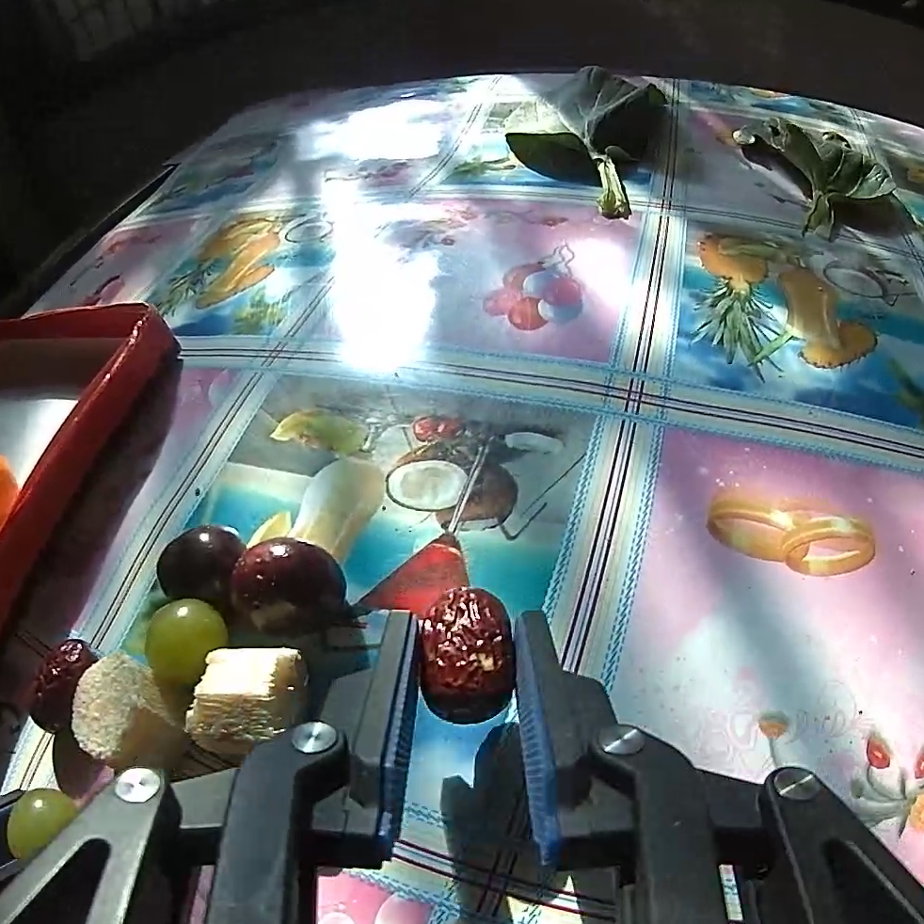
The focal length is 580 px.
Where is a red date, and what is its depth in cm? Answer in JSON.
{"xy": [466, 631], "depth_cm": 11.1}
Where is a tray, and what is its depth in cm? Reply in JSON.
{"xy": [37, 390], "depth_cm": 25.2}
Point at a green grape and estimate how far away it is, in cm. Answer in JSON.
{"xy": [183, 631], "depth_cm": 13.1}
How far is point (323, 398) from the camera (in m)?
0.203
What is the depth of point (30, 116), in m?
1.172
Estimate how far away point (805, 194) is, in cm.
25.5
